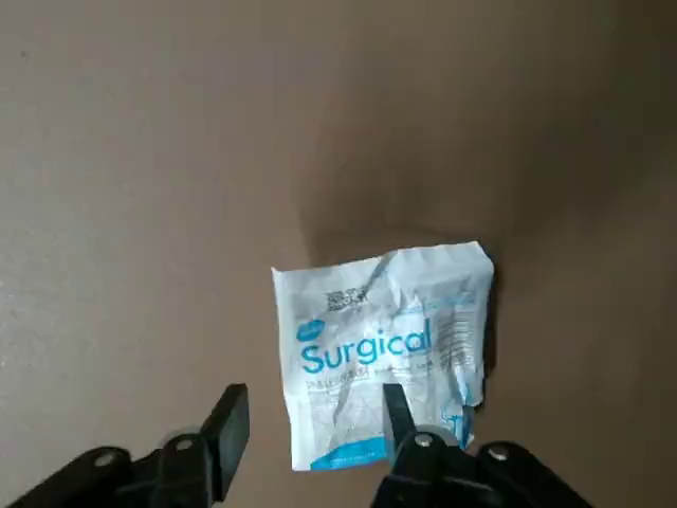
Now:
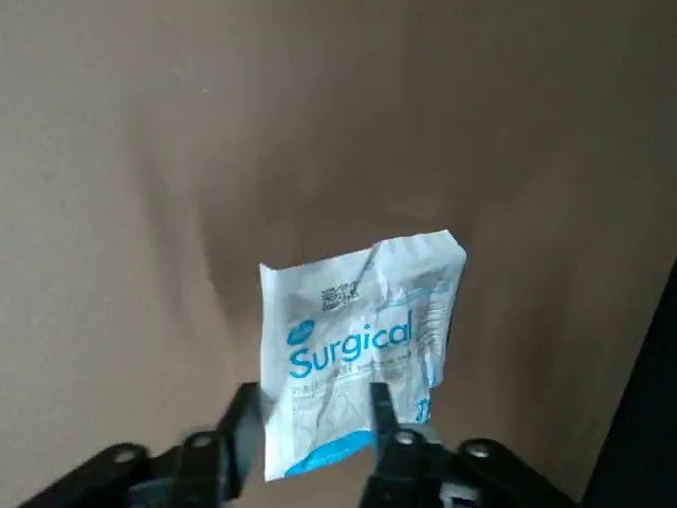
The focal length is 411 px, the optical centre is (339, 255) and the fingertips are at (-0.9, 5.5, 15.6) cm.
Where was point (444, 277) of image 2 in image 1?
[469, 288]
